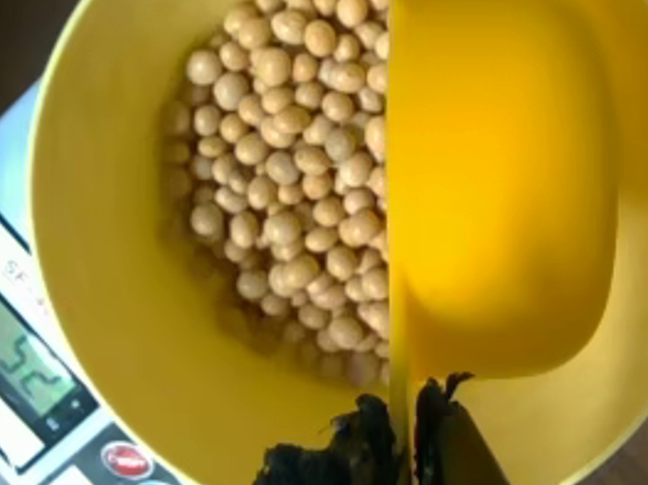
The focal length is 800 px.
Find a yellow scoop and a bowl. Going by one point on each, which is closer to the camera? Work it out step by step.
Yellow scoop: pixel (501, 116), depth ≈ 10.5 cm
Bowl: pixel (200, 395), depth ≈ 15.9 cm
Comparison: 10.5 < 15.9
Closer: yellow scoop
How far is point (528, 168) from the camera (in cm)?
10.4
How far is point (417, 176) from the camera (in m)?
0.103
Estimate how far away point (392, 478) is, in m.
0.080
